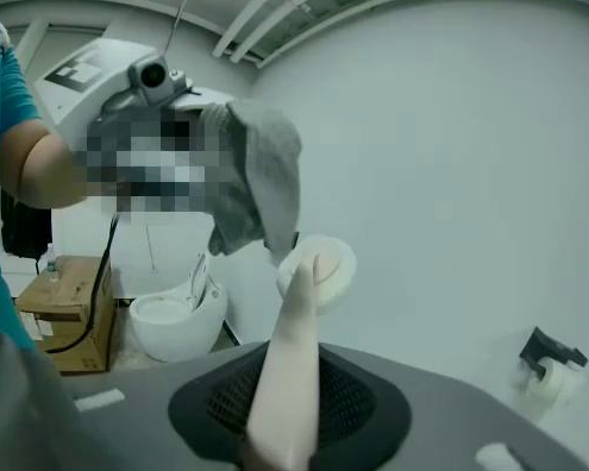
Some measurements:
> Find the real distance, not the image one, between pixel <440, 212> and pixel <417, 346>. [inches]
16.9
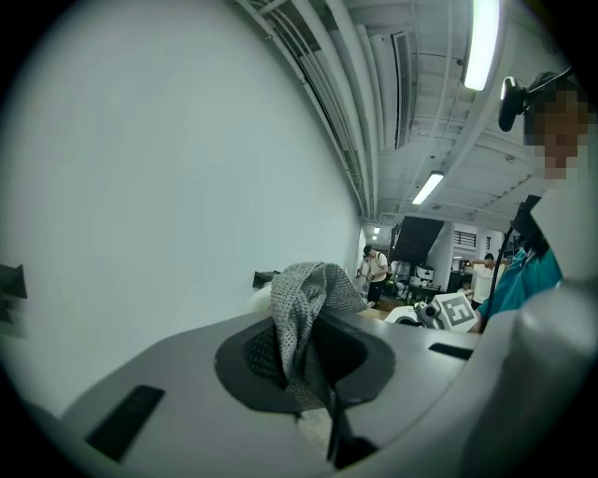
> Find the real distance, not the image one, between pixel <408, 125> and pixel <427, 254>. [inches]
165.0
